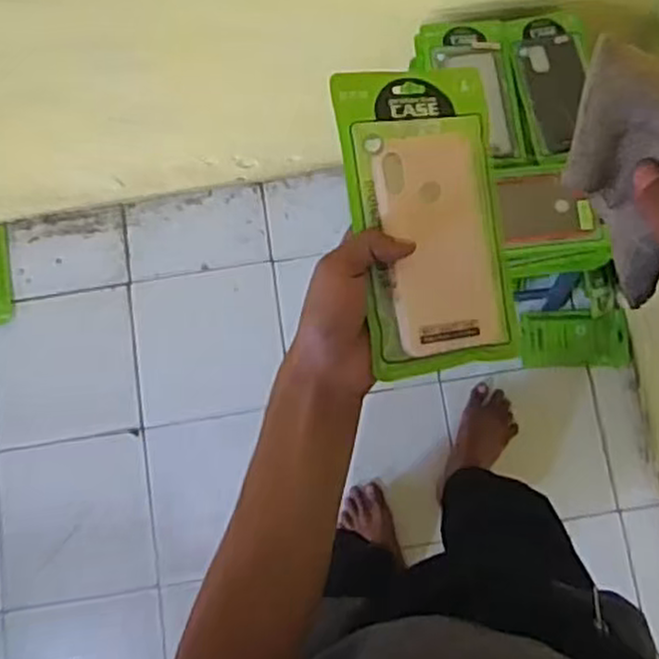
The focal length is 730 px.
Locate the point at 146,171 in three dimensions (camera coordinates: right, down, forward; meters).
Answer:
(-0.366, -0.320, 1.476)

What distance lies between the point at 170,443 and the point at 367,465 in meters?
0.415

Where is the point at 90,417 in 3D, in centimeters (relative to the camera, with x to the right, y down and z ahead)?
(-49.3, 17.8, 158.7)

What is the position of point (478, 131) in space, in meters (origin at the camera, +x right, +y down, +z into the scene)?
(0.107, -0.142, 0.509)

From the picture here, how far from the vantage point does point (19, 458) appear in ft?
5.231

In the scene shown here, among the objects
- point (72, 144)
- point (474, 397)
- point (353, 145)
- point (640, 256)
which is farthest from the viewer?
point (474, 397)

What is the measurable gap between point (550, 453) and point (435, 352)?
3.557 ft

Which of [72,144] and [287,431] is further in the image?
[72,144]

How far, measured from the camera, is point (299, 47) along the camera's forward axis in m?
1.144

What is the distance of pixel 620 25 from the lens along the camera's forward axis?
105.5 centimetres

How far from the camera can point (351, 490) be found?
1511 mm

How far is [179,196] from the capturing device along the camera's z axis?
1604 mm

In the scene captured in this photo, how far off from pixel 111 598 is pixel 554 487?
92.5cm

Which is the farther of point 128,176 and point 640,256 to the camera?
point 128,176

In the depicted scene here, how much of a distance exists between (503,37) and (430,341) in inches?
24.84

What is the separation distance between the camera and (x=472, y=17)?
989 mm

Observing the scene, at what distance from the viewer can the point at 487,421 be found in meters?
1.504

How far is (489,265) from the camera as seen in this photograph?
0.517m

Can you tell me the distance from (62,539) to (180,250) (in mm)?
631

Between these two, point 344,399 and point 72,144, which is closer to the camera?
point 344,399

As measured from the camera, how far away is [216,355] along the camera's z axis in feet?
5.237

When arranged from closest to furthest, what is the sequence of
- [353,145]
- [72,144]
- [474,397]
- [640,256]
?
[640,256]
[353,145]
[72,144]
[474,397]

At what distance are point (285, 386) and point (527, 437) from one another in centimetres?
110.5
